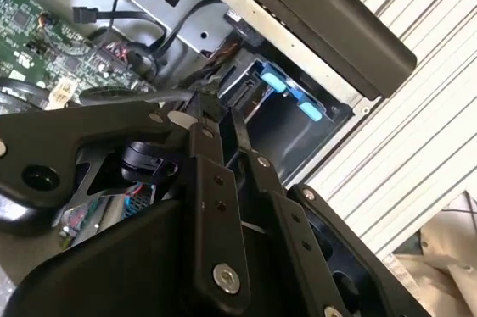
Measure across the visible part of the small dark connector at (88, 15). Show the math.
Real size ≈ 2.0 cm
Opposite edges: (73, 15), (98, 15)
Size in pixels = 98 - 73 = 25 px
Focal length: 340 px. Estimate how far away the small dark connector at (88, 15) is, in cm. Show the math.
Depth = focal length · real size / size in pixels = 340 · 2.0 / 25 = 27.2 cm
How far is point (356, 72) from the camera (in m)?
0.19
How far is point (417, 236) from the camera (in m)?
0.73
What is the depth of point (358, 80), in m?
0.19
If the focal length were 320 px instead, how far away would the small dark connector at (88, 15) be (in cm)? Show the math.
Depth = focal length · real size / size in pixels = 320 · 2.0 / 25 = 25.6 cm
